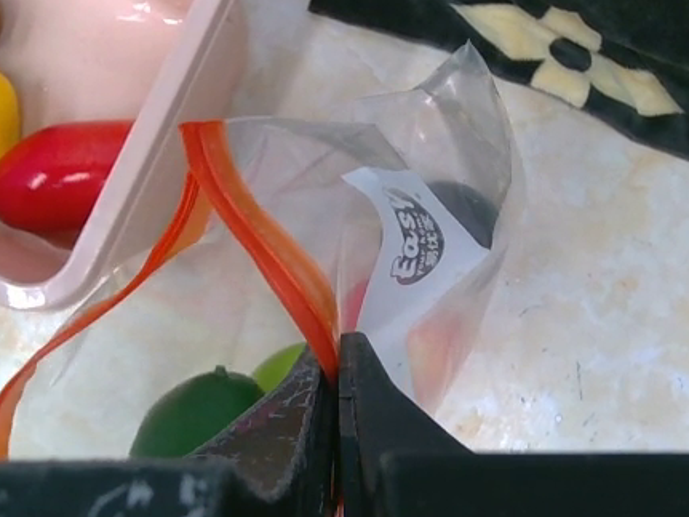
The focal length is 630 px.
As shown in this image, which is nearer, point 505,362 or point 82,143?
point 82,143

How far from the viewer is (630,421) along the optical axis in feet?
1.317

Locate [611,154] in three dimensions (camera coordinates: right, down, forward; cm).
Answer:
(17.7, -6.9, 41.1)

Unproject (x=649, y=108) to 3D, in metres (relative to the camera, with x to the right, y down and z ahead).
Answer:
(0.199, -0.098, 0.402)

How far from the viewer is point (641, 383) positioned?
1.321ft

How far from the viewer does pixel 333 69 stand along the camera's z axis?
0.421 meters

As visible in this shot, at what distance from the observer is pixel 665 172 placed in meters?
0.409

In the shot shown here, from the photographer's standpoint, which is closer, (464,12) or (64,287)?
(64,287)

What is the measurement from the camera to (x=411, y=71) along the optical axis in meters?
0.419

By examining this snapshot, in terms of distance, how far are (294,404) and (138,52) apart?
0.390m

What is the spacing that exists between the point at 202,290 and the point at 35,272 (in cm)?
13.1

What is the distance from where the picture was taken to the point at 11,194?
363mm

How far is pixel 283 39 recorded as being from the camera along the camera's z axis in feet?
1.389

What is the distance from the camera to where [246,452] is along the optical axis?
0.080 meters

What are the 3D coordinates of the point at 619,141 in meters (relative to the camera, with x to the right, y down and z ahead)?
(0.183, -0.078, 0.411)

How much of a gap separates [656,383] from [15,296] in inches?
14.75

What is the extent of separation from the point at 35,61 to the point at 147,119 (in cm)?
21.1

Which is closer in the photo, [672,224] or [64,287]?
[64,287]

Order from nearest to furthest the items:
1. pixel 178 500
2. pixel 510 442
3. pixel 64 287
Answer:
pixel 178 500 < pixel 64 287 < pixel 510 442

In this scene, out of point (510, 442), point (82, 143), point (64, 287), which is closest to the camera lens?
point (64, 287)

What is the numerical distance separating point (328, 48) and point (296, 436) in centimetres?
37.5

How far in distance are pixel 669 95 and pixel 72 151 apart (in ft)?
1.221

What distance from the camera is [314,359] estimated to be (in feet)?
0.399
